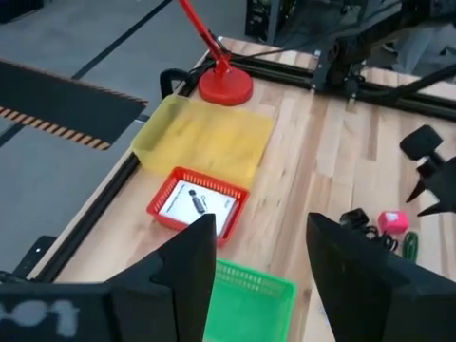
<question>If the hand keeps moving straight where it points, how far until the fingertips are level with the green bin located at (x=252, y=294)? Roughly is fine.</question>
<answer>roughly 300 millimeters</answer>
